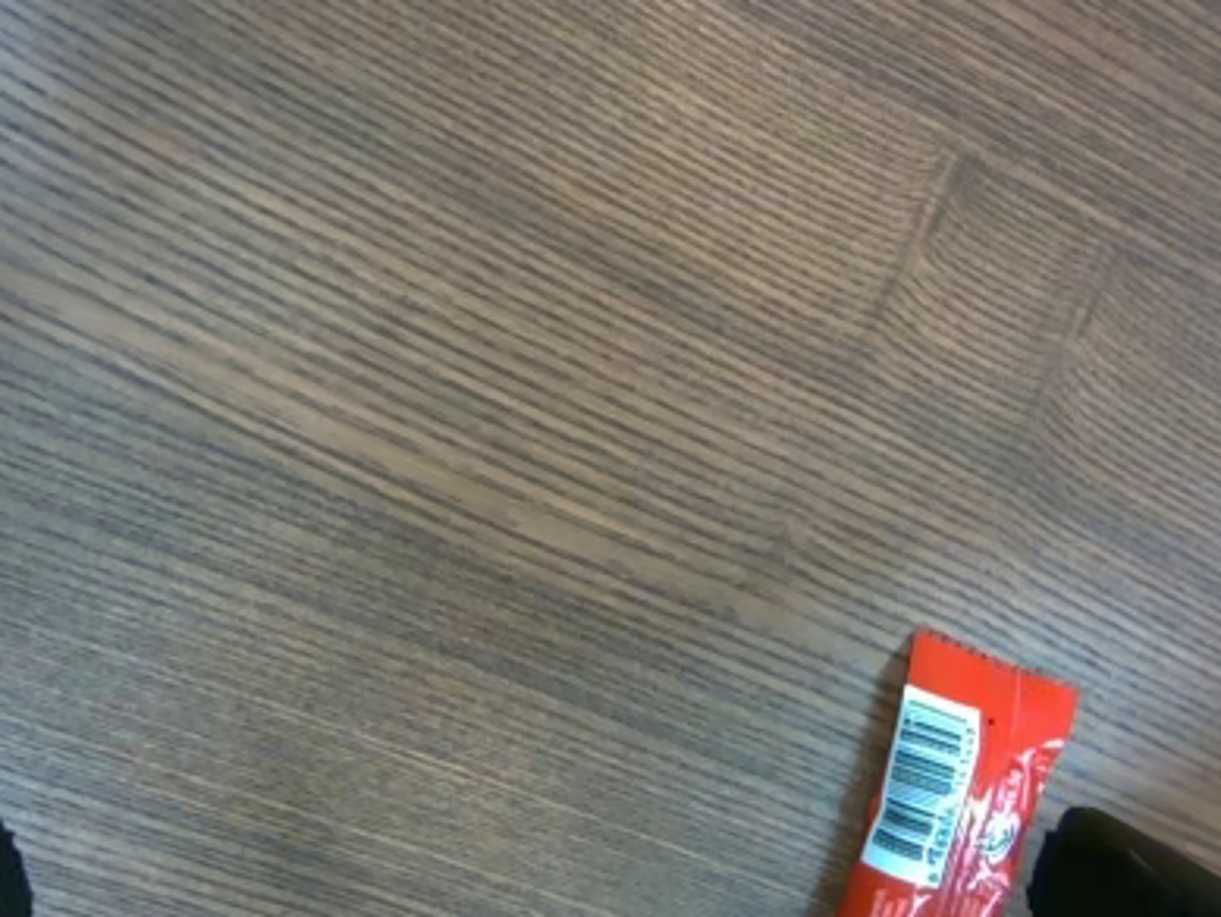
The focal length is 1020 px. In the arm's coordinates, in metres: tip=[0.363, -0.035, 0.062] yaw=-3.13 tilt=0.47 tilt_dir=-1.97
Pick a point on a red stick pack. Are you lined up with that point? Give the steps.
Red stick pack: at (984, 723)
Going straight down, the gripper lands at: (443, 700)
Gap right in the image ≈ 0.097 m
Gap up in the image ≈ -0.007 m
Image right, in the arm's axes = (cos(yaw), sin(yaw)) = (cos(-3.13), sin(-3.13)) = (-1.000, -0.012)
Image up, in the arm's axes = (-sin(yaw), cos(yaw)) = (0.012, -1.000)
Move = gap right * image right + gap up * image up = 0.097 * (-1.000, -0.012) + (-0.007) * (0.012, -1.000) = (-0.097, 0.006) m
Goal = tip + move = (0.363, -0.035) + (-0.097, 0.006) = (0.266, -0.029) m
Length of the move = sqrt((-0.097)^2 + 0.006^2) = 0.097 m
Lined up (within 0.02 m)? 0.097 >= 0.02, so no
